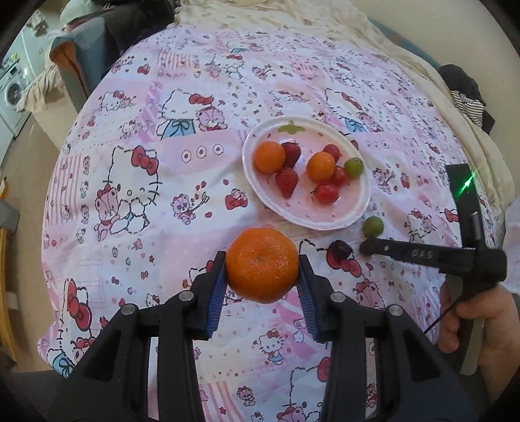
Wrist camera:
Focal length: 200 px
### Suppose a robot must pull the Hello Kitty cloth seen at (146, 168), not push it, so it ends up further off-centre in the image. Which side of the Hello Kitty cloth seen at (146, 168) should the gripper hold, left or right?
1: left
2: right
1

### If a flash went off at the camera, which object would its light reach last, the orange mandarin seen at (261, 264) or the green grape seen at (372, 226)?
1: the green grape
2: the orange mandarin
1

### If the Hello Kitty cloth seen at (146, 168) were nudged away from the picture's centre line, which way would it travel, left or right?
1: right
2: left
2

